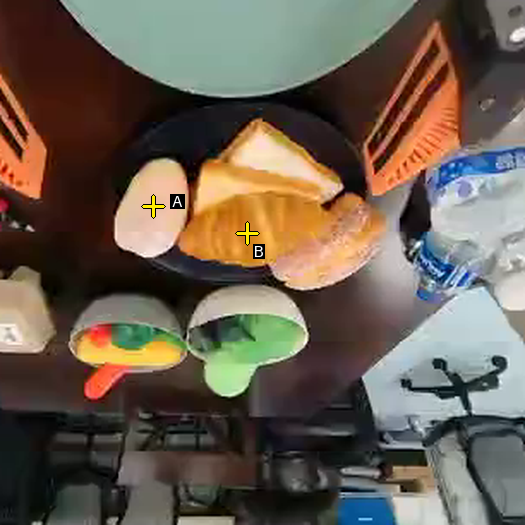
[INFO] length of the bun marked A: 4 inches
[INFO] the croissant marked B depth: 14 inches
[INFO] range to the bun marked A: 14 inches
